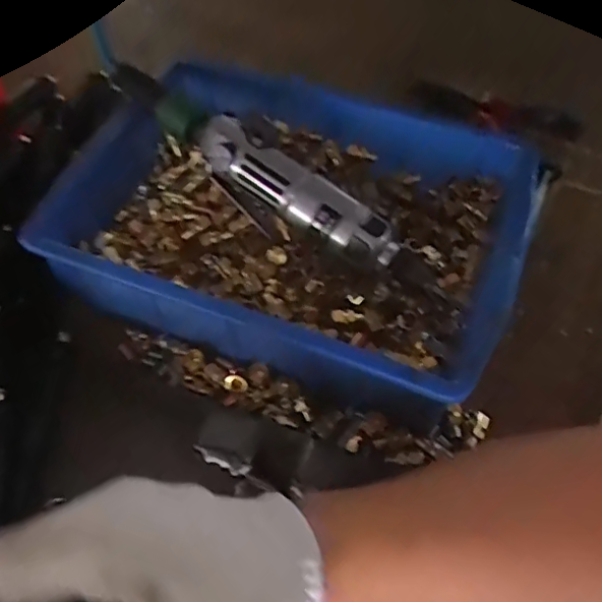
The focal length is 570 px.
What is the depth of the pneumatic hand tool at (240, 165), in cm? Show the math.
Opposite edges: (113, 78), (390, 265)
True span across the line of sight ~ 23.3 cm
Span in pixels = sqrt((390 - 113)**2 + (265 - 78)**2) = 334 px
Distance = focal length * true span / span in pixels = 570 * 23.3 / 334 = 39.8 cm
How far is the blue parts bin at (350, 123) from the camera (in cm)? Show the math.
Opposite edges: (59, 175), (510, 318)
True span across the line of sight ~ 32.5 cm
Span in pixels = sqrt((510 - 59)**2 + (318 - 175)**2) = 473 px
Distance = focal length * true span / span in pixels = 570 * 32.5 / 473 = 39.2 cm
